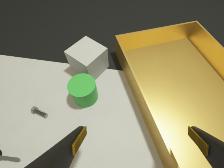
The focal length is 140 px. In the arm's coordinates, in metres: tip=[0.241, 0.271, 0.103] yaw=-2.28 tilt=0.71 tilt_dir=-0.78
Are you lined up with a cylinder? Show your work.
Cylinder: at (83, 90)
Spot straight below the gripper: (130, 143)
Gap right in the picture: about -0.070 m
Gap up in the picture: about 0.063 m
Picture right, in the arm's axes = (cos(yaw), sin(yaw)) = (cos(-2.28), sin(-2.28)) = (-0.651, -0.759)
Picture up, in the arm's axes = (-sin(yaw), cos(yaw)) = (0.759, -0.651)
Move = gap right * picture right + gap up * picture up = -0.070 * (-0.651, -0.759) + 0.063 * (0.759, -0.651) = (0.093, 0.012) m
New position = tip + move = (0.241, 0.271) + (0.093, 0.012) = (0.334, 0.283) m
Length of the move = sqrt(0.093^2 + 0.012^2) = 0.094 m
Lined up (within 0.02 m)? 0.094 >= 0.02, so no
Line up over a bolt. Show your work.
Bolt: at (38, 111)
Spot straight below the gripper: (130, 143)
Gap right in the picture: about -0.137 m
Gap up in the picture: about 0.041 m
Picture right, in the arm's axes = (cos(yaw), sin(yaw)) = (cos(-2.28), sin(-2.28)) = (-0.651, -0.759)
Picture up, in the arm's axes = (-sin(yaw), cos(yaw)) = (0.759, -0.651)
Move = gap right * picture right + gap up * picture up = -0.137 * (-0.651, -0.759) + 0.041 * (0.759, -0.651) = (0.120, 0.077) m
New position = tip + move = (0.241, 0.271) + (0.120, 0.077) = (0.361, 0.348) m
Length of the move = sqrt(0.120^2 + 0.077^2) = 0.143 m
Already lined up (within 0.02 m)? 0.143 >= 0.02, so no
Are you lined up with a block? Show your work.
Block: at (87, 57)
Spot straight below the gripper: (130, 143)
Gap right in the picture: about -0.069 m
Gap up in the picture: about 0.115 m
Picture right, in the arm's axes = (cos(yaw), sin(yaw)) = (cos(-2.28), sin(-2.28)) = (-0.651, -0.759)
Picture up, in the arm's axes = (-sin(yaw), cos(yaw)) = (0.759, -0.651)
Move = gap right * picture right + gap up * picture up = -0.069 * (-0.651, -0.759) + 0.115 * (0.759, -0.651) = (0.132, -0.022) m
New position = tip + move = (0.241, 0.271) + (0.132, -0.022) = (0.373, 0.249) m
Length of the move = sqrt(0.132^2 + (-0.022)^2) = 0.134 m
Lined up (within 0.02 m)? 0.134 >= 0.02, so no
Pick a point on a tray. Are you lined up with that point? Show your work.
Tray: at (197, 95)
Spot straight below the gripper: (130, 143)
Gap right in the picture: about 0.119 m
Gap up in the picture: about 0.080 m
Picture right, in the arm's axes = (cos(yaw), sin(yaw)) = (cos(-2.28), sin(-2.28)) = (-0.651, -0.759)
Picture up, in the arm's axes = (-sin(yaw), cos(yaw)) = (0.759, -0.651)
Move = gap right * picture right + gap up * picture up = 0.119 * (-0.651, -0.759) + 0.080 * (0.759, -0.651) = (-0.017, -0.142) m
New position = tip + move = (0.241, 0.271) + (-0.017, -0.142) = (0.224, 0.129) m
Length of the move = sqrt((-0.017)^2 + (-0.142)^2) = 0.143 m
Lined up (within 0.02 m)? 0.143 >= 0.02, so no
